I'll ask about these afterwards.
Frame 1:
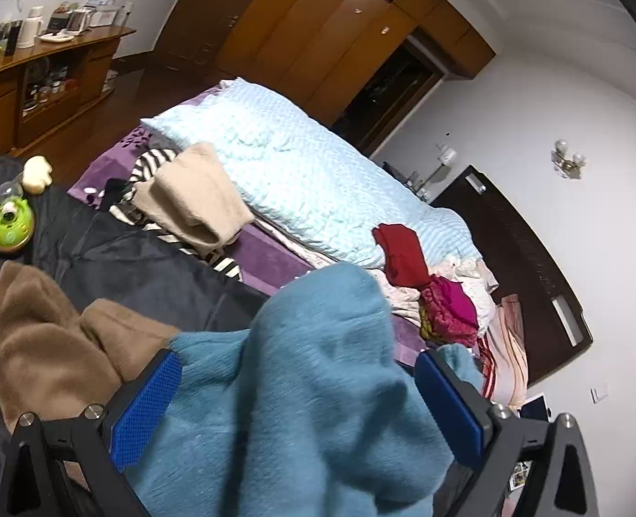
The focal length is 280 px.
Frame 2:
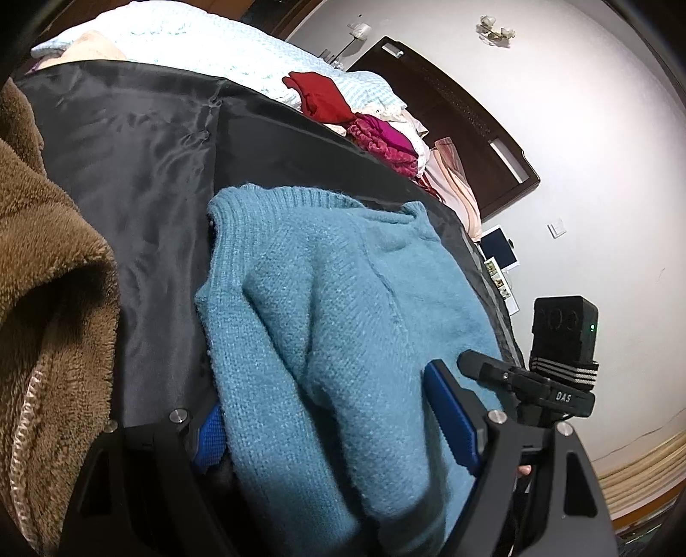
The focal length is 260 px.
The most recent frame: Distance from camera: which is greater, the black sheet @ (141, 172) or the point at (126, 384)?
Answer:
the black sheet @ (141, 172)
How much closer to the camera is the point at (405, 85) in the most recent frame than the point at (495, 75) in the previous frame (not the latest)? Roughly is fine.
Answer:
708 millimeters
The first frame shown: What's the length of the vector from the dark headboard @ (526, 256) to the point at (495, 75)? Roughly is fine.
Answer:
~2236 millimeters
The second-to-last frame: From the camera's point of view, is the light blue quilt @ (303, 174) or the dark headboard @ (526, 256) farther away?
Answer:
the dark headboard
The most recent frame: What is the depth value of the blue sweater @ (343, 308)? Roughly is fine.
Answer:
~100 millimeters
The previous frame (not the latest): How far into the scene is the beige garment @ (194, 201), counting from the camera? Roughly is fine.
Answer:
~546 millimeters
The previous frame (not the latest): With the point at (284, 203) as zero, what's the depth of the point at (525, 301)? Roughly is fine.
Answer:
~469 millimeters
